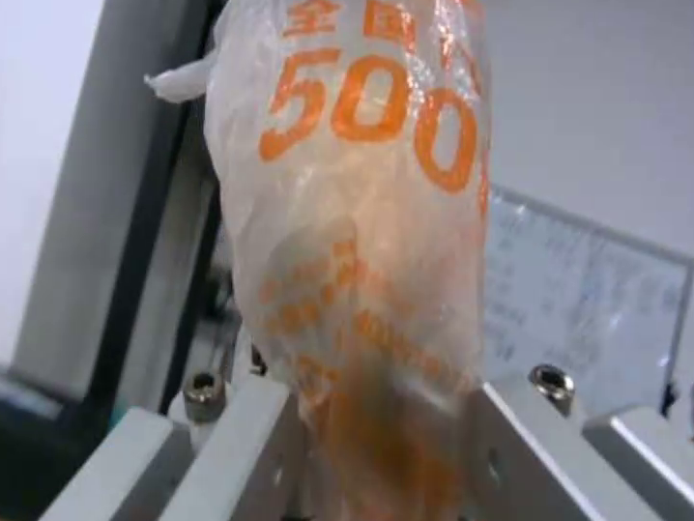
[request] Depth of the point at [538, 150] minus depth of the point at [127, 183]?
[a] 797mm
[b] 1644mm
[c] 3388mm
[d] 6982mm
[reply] b
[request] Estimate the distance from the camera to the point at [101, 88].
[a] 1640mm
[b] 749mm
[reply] b
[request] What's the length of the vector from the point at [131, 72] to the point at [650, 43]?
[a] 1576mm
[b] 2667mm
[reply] b
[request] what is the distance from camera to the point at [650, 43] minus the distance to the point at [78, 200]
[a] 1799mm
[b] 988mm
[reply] a
